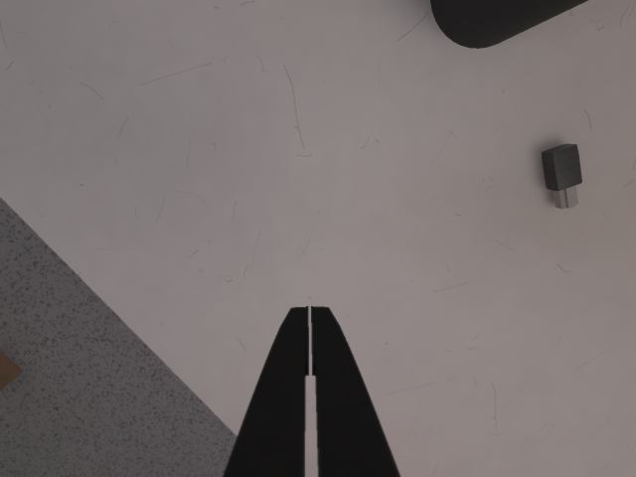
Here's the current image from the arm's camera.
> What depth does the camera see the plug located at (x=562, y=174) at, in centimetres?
Around 23.1 cm.
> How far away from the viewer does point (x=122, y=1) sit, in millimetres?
About 208 mm.
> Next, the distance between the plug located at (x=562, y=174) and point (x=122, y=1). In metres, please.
My estimate is 0.301 m.
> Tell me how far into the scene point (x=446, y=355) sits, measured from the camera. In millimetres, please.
Point (x=446, y=355) sits about 286 mm away.
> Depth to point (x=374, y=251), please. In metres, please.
Maybe 0.258 m.
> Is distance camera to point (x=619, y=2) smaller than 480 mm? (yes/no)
Yes
